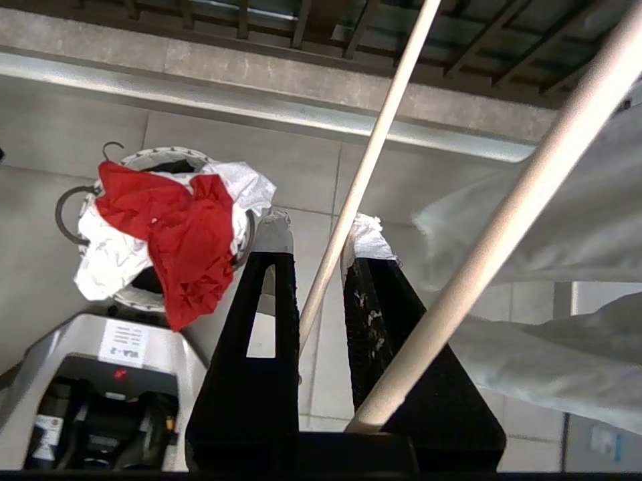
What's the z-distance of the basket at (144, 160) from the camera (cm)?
92.3 cm or so.
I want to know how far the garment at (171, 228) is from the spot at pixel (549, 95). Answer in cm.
Just about 97.2 cm.
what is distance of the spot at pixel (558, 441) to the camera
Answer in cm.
The depth is 135.9 cm.
